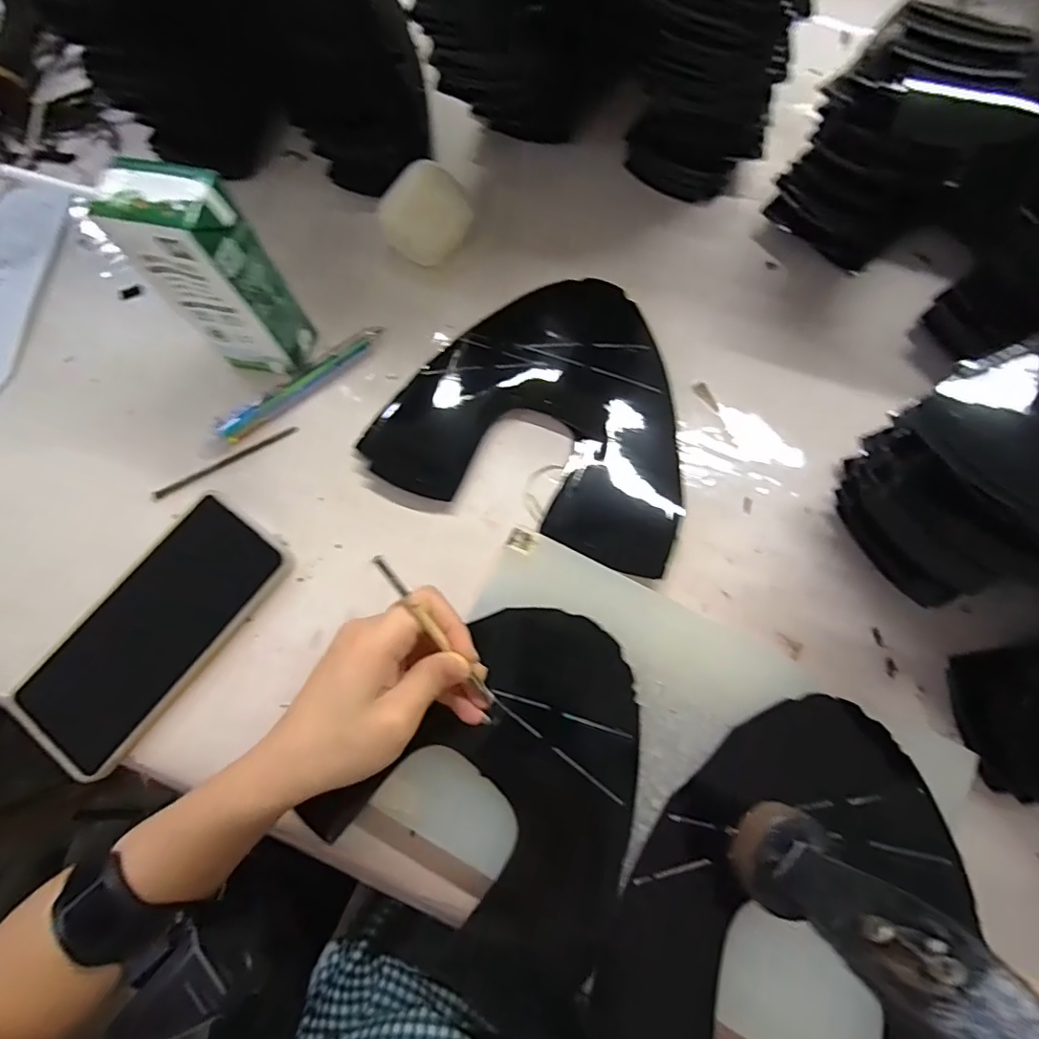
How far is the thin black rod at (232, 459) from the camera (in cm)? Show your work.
Edge pixels: (151, 499), (295, 427)
True size across the line of sight ≈ 10.8 cm
Apparent size = sqrt((295 - 151)^2 + (499 - 427)^2) = 161 px
Focal length ≈ 540 px
Distance = focal length * true size / apparent size = 540 * 10.8 / 161 = 36.2 cm
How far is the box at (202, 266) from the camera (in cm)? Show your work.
Edge pixels: (120, 158), (300, 369)
True size across the line of sight ≈ 16.2 cm
Apparent size = sqrt((300 - 120)^2 + (369 - 158)^2) = 277 px
Distance = focal length * true size / apparent size = 540 * 16.2 / 277 = 31.6 cm
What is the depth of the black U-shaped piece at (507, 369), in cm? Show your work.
Edge pixels: (360, 438), (670, 556)
True size across the line of sight ≈ 21.9 cm
Apparent size = sqrt((670 - 360)^2 + (556 - 438)^2) = 332 px
Distance = focal length * true size / apparent size = 540 * 21.9 / 332 = 35.6 cm
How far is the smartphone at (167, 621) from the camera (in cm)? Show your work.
Edge pixels: (261, 530), (46, 751)
True size across the line of sight ≈ 18.5 cm
Apparent size = sqrt((261 - 46)^2 + (751 - 530)^2) = 308 px
Distance = focal length * true size / apparent size = 540 * 18.5 / 308 = 32.4 cm
